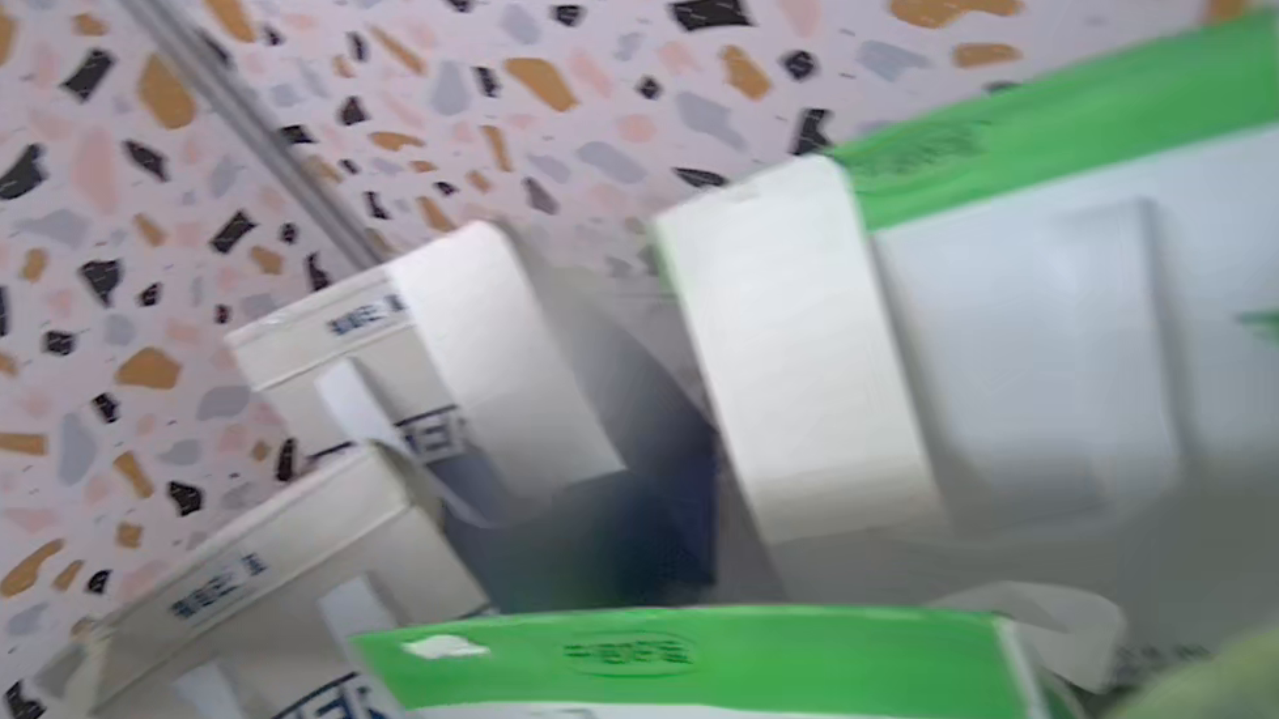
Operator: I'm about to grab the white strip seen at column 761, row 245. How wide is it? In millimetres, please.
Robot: 69 mm
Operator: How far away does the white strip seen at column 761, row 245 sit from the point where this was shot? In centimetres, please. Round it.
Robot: 33 cm
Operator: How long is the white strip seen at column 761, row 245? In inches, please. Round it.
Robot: 5 in
